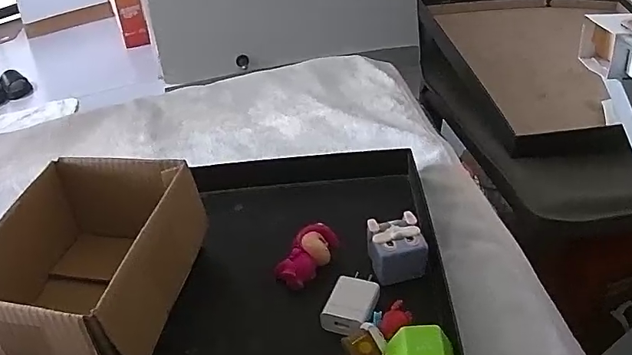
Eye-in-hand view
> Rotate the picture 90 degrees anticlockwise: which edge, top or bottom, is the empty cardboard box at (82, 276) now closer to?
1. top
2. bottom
2
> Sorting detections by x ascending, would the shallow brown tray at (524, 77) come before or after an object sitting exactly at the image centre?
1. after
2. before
1
